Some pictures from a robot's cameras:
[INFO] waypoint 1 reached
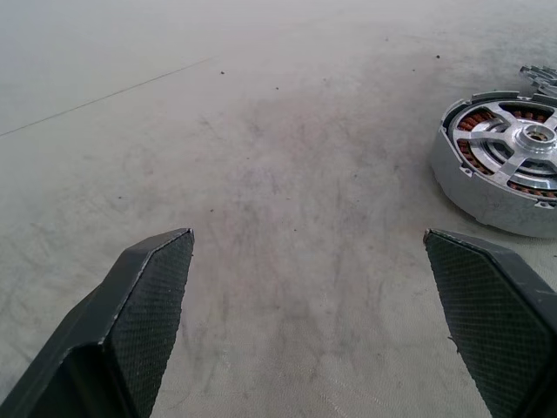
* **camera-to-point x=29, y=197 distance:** 21 centimetres
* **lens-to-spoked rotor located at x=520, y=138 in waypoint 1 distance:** 18 centimetres
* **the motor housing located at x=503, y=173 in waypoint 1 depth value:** 17 centimetres
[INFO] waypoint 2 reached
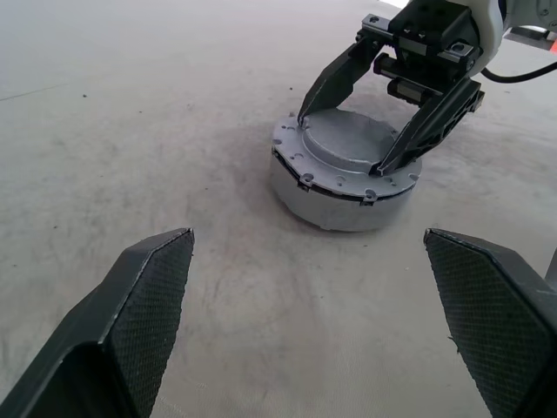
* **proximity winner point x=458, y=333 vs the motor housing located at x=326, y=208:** Point x=458, y=333
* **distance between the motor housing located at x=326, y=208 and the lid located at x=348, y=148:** 4 centimetres
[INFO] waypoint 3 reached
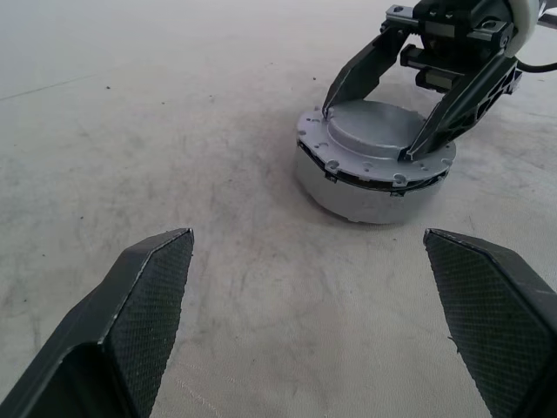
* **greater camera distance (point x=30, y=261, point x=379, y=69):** Point x=379, y=69
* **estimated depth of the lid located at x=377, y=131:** 17 centimetres
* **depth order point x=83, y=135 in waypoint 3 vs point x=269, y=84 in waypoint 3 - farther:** Point x=269, y=84 in waypoint 3
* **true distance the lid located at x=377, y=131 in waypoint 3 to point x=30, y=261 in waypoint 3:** 18 centimetres
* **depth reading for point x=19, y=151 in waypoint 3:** 21 centimetres
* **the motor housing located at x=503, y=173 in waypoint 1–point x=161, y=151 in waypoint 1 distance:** 20 centimetres
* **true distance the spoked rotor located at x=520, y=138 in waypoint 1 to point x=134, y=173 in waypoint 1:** 22 centimetres
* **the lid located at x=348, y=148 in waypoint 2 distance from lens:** 20 centimetres
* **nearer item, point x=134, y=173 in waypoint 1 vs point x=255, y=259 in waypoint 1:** Point x=255, y=259 in waypoint 1
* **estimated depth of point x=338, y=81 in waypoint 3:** 20 centimetres
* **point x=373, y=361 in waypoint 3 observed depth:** 14 centimetres
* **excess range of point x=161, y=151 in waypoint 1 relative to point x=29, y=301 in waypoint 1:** 7 centimetres
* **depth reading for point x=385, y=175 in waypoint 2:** 20 centimetres
